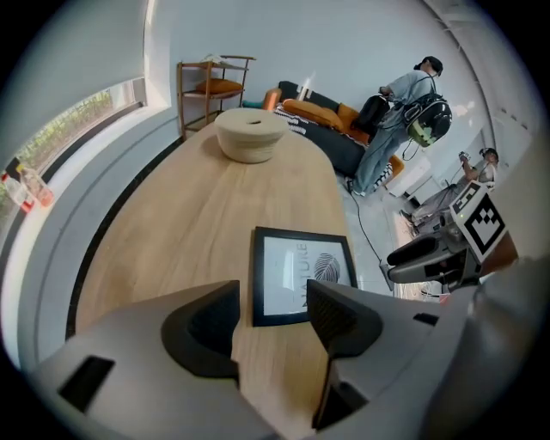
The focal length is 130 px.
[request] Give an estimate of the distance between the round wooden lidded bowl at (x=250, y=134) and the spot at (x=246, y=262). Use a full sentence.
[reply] The straight-line distance between the round wooden lidded bowl at (x=250, y=134) and the spot at (x=246, y=262) is 26.3 cm.
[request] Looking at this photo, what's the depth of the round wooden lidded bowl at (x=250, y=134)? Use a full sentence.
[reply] The round wooden lidded bowl at (x=250, y=134) sits 25.8 cm from the camera.
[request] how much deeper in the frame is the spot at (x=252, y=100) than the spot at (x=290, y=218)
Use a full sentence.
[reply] The range offset of the spot at (x=252, y=100) beyond the spot at (x=290, y=218) is 113.7 cm.
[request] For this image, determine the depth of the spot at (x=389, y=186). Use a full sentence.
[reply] Seen from the camera, the spot at (x=389, y=186) lies at a depth of 195.3 cm.
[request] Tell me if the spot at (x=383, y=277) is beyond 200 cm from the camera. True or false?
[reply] False.
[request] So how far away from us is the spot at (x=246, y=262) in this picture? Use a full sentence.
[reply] The range from the camera to the spot at (x=246, y=262) is 20.2 cm.
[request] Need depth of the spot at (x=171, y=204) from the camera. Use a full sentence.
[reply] The camera sees the spot at (x=171, y=204) at a depth of 21.4 cm.
